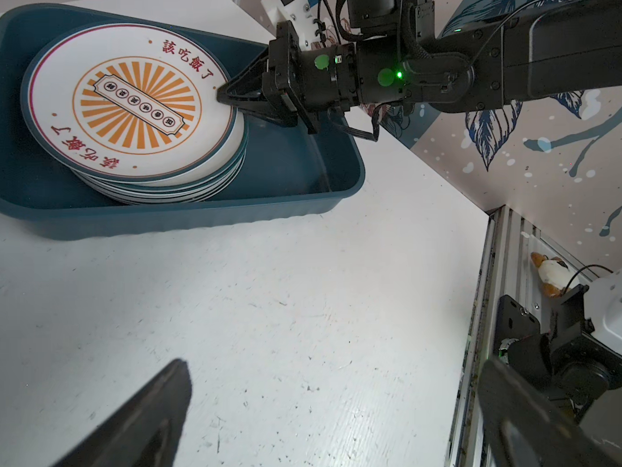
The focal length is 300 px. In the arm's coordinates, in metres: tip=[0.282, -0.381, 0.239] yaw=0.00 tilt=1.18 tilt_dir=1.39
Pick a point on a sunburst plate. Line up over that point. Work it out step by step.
Sunburst plate: at (133, 99)
Where the gripper would land: (226, 428)
Gap right in the image ≈ -0.155 m
Gap up in the image ≈ 0.255 m
Image right, in the arm's axes = (cos(yaw), sin(yaw)) = (cos(0.00), sin(0.00)) = (1.000, 0.000)
Image up, in the arm's axes = (-sin(yaw), cos(yaw)) = (0.000, 1.000)
Move = gap right × image right + gap up × image up = -0.155 × (1.000, 0.000) + 0.255 × (0.000, 1.000) = (-0.155, 0.255) m
Goal = tip + move = (0.282, -0.381) + (-0.155, 0.255) = (0.127, -0.126) m
Distance to move = √((-0.155)² + 0.255²) = 0.298 m
Lined up to begin with (within 0.02 m)? 0.298 ≥ 0.02, so no
